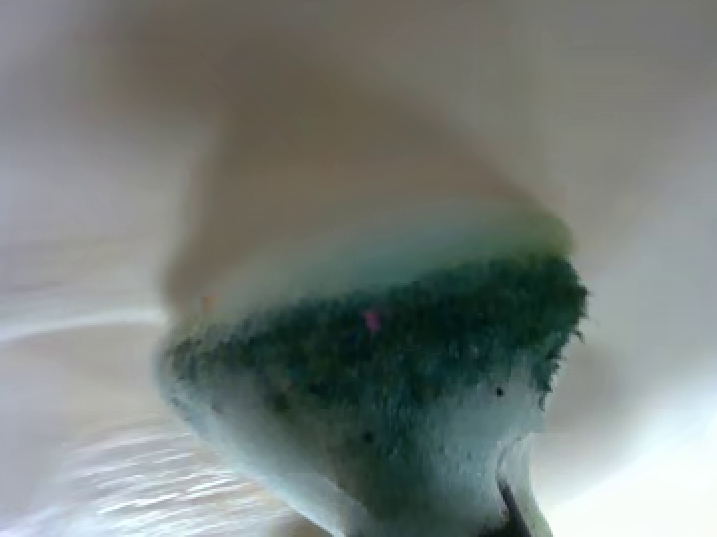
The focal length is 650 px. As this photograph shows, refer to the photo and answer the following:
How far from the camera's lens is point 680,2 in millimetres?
73

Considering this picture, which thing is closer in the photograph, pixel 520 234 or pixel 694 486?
pixel 520 234

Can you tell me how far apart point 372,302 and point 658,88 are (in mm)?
45

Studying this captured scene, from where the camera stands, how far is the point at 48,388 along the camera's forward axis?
8.8 centimetres

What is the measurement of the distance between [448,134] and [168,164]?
0.032m

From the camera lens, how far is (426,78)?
0.243 feet

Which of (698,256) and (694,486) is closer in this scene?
(698,256)

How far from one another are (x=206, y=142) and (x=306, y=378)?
31 millimetres

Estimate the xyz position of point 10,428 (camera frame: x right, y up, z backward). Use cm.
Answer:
(-4.4, -2.0, -9.0)

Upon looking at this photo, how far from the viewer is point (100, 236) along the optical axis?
7.8 cm

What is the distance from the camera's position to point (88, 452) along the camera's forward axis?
3.69 inches

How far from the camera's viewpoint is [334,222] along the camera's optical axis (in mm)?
81

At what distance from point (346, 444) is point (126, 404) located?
30 mm

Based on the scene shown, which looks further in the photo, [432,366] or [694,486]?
[694,486]

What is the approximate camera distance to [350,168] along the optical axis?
3.07 inches

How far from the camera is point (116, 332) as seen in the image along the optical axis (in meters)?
0.085

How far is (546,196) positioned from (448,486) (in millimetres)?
39

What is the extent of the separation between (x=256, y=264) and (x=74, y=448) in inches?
1.45

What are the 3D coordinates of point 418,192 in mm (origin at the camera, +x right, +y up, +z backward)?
(8, 9, -80)

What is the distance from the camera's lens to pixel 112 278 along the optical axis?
81 millimetres

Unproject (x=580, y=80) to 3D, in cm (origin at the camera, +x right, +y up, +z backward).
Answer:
(2.7, 2.3, -7.6)
